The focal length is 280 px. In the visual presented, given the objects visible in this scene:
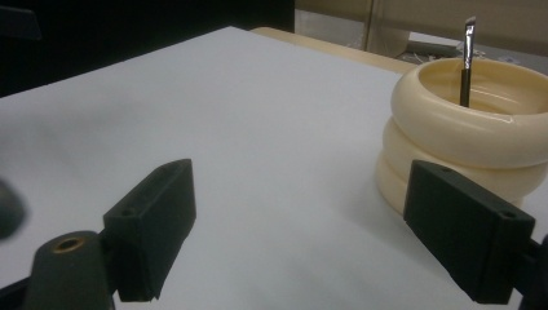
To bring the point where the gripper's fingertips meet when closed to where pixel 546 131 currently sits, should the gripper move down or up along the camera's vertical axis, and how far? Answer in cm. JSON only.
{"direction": "up", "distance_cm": 2.1}

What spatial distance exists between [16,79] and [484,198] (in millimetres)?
802

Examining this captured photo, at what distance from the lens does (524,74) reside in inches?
7.36

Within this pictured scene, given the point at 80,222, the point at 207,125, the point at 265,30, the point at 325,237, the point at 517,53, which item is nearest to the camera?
the point at 325,237

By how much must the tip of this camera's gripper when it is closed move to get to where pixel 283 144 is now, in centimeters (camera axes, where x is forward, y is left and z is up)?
(18.5, -0.3, 2.1)

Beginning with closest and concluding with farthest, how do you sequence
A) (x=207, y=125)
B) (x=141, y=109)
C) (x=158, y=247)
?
(x=158, y=247)
(x=207, y=125)
(x=141, y=109)

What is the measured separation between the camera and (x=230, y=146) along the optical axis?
11.79 inches

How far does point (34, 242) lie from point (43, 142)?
0.489ft

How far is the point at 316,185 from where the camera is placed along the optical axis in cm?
25.2

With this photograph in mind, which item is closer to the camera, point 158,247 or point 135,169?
point 158,247

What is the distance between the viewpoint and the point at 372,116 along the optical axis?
32.5 cm

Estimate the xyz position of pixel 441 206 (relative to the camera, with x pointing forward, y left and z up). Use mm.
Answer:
(82, -50, -15)

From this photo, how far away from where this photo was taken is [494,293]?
7.0 centimetres

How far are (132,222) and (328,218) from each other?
0.614 ft

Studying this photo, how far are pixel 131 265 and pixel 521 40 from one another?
144.9cm

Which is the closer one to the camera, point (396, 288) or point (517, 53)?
point (396, 288)

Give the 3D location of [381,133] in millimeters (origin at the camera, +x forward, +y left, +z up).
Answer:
(302, -118, 24)

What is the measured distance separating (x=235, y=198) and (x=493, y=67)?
220 mm

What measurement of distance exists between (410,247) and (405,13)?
1.452m

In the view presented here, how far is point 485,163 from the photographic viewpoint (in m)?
0.156

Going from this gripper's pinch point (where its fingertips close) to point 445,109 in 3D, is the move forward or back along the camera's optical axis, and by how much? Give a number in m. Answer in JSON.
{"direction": "forward", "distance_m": 0.048}

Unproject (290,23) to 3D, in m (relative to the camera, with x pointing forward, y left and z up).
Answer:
(1.309, -0.082, 0.618)

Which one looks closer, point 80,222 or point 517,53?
point 80,222

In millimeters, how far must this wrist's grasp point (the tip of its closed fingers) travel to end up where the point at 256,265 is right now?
113

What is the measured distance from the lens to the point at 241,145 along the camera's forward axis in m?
0.300

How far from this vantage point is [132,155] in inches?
11.68

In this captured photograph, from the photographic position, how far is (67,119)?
1.166 ft
